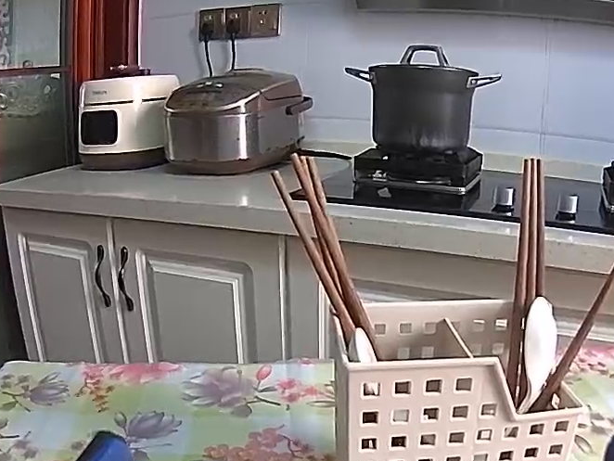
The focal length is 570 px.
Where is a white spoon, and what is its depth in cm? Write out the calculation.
Location: (539, 346)
Opposite edges: (537, 391), (542, 296)
Size in the image = sqrt((542 - 537)^2 + (391 - 296)^2) = 95 px
Real size ≈ 6.1 cm
Depth = focal length * real size / size in the image = 570 * 6.1 / 95 = 36.6 cm
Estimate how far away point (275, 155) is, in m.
1.24
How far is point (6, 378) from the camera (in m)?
0.52
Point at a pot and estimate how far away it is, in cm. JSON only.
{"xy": [420, 103], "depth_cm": 98.5}
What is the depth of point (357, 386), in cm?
29.6
